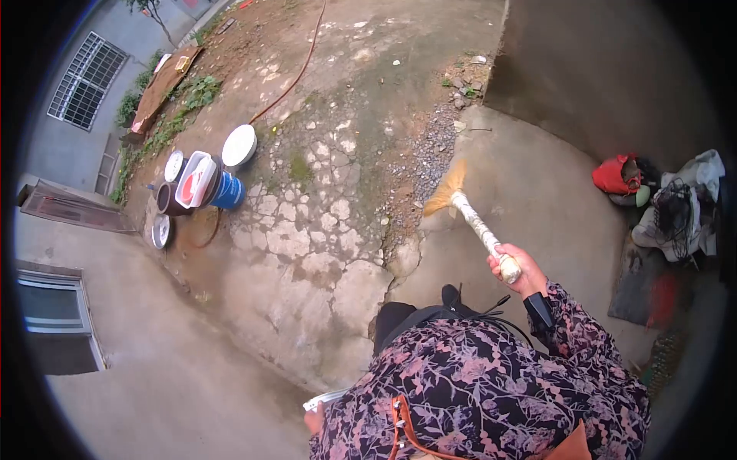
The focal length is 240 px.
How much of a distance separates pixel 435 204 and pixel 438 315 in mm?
563

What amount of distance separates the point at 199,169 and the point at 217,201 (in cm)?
30.0

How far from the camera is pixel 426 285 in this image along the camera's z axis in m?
1.32

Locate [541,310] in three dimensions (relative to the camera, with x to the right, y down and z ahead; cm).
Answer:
(27.0, 13.1, 30.0)

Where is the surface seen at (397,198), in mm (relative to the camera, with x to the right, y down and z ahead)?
(133, -200, 1464)

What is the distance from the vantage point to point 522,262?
1.270 feet

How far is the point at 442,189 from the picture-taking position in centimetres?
100.2

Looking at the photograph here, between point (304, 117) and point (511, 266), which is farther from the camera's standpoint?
point (304, 117)

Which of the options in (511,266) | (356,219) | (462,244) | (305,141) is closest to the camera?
(511,266)

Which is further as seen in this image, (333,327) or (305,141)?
(305,141)

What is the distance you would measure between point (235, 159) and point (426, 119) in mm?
1498

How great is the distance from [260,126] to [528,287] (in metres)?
2.13

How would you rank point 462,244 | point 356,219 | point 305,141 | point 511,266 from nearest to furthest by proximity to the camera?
point 511,266 < point 462,244 < point 356,219 < point 305,141

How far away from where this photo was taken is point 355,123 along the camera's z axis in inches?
61.54

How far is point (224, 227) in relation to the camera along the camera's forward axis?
66.63 inches

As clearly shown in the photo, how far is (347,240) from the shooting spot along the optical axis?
1.47 meters

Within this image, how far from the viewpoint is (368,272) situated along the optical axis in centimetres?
141.7

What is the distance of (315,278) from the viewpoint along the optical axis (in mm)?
1470

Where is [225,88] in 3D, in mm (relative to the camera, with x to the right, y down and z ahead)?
(-1685, -1597, 1870)

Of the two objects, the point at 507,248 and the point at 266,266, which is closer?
the point at 507,248

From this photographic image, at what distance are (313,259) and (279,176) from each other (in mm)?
686

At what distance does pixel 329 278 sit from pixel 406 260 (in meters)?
0.50

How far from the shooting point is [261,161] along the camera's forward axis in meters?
1.70
